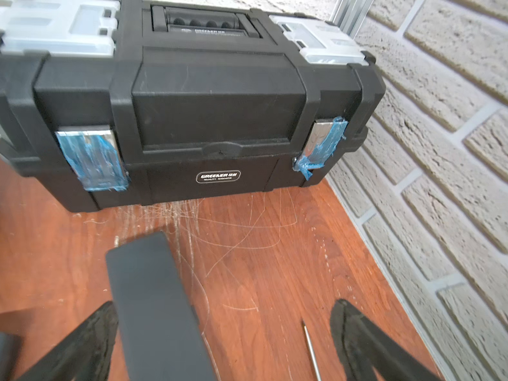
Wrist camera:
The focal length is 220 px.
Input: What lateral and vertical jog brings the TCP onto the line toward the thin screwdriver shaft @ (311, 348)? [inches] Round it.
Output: right: 4, then down: 7
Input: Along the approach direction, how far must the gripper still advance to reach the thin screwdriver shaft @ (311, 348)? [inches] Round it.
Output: 3
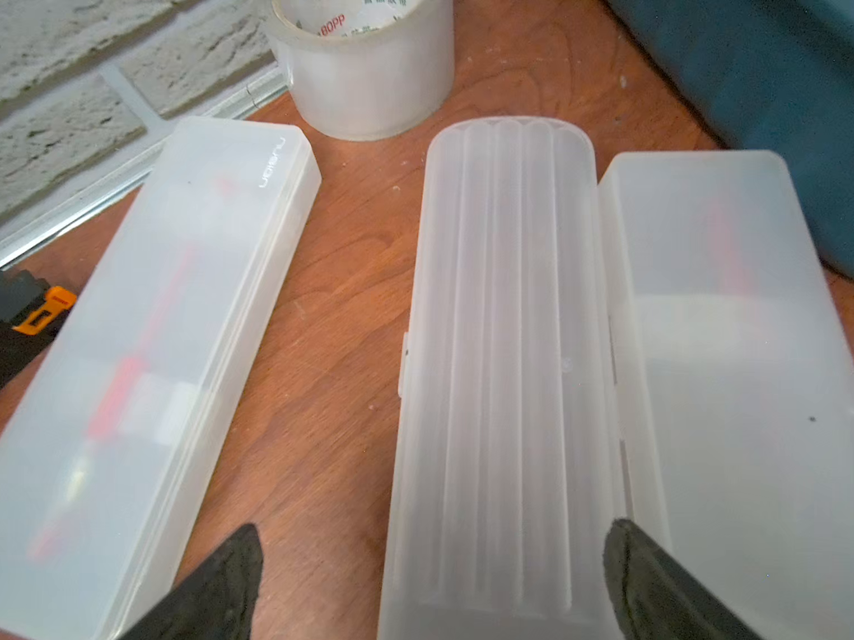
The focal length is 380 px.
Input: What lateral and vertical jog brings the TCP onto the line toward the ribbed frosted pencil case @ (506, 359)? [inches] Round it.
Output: right: 1, then up: 1
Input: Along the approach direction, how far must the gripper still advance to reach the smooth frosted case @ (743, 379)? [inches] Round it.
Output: 2
